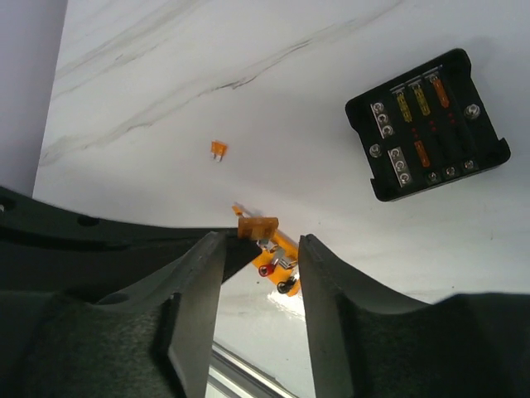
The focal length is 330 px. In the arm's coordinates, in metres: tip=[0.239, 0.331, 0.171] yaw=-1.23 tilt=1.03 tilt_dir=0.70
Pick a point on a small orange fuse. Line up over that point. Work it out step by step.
Small orange fuse: at (219, 148)
Going straight down, the gripper lands at: (353, 230)
Gap right in the picture ≈ -0.147 m
Gap up in the picture ≈ 0.089 m
Picture right, in the arm's axes = (cos(yaw), sin(yaw)) = (cos(-1.23), sin(-1.23)) = (0.334, -0.942)
Picture up, in the arm's axes = (-sin(yaw), cos(yaw)) = (0.942, 0.334)
Move = gap right × picture right + gap up × picture up = -0.147 × (0.334, -0.942) + 0.089 × (0.942, 0.334) = (0.035, 0.168) m
Target = tip + move = (0.239, 0.331) + (0.035, 0.168) = (0.274, 0.499) m
Distance to move = √(0.035² + 0.168²) = 0.172 m
Lined up before moving (within 0.02 m)? 0.172 ≥ 0.02, so no
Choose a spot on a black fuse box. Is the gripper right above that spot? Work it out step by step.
Black fuse box: at (424, 128)
Going straight down, the gripper lands at: (353, 230)
Gap right in the picture ≈ 0.062 m
Gap up in the picture ≈ 0.076 m
Picture right, in the arm's axes = (cos(yaw), sin(yaw)) = (cos(-1.23), sin(-1.23)) = (0.334, -0.942)
Picture up, in the arm's axes = (-sin(yaw), cos(yaw)) = (0.942, 0.334)
Move = gap right × picture right + gap up × picture up = 0.062 × (0.334, -0.942) + 0.076 × (0.942, 0.334) = (0.092, -0.033) m
Target = tip + move = (0.239, 0.331) + (0.092, -0.033) = (0.331, 0.298) m
Distance to move = √(0.092² + (-0.033)²) = 0.098 m
Lined up (within 0.02 m)? 0.098 ≥ 0.02, so no
